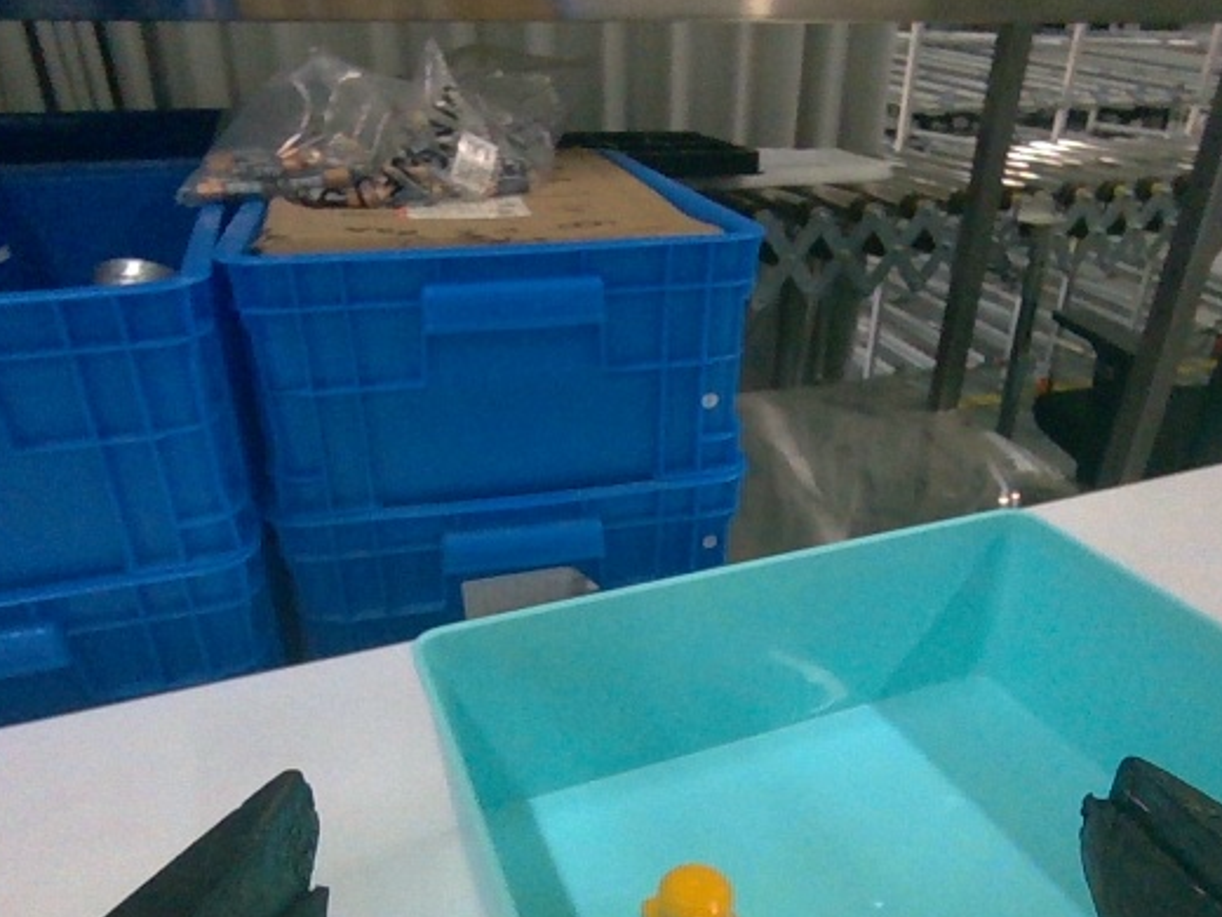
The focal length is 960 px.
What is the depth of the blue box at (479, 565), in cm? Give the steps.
Real size ~ 29.1 cm
Edges: (295, 589), (724, 534)
Apparent size = sqrt((724 - 295)**2 + (589 - 534)**2) = 433 px
Depth = focal length * real size / apparent size = 960 * 29.1 / 433 = 64.5 cm
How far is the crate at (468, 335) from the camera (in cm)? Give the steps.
Real size ~ 29.7 cm
Edges: (251, 359), (744, 306)
Apparent size = sqrt((744 - 251)**2 + (359 - 306)**2) = 496 px
Depth = focal length * real size / apparent size = 960 * 29.7 / 496 = 57.5 cm
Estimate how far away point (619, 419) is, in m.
0.61
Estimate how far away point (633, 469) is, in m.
0.63
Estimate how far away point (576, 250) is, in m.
0.55
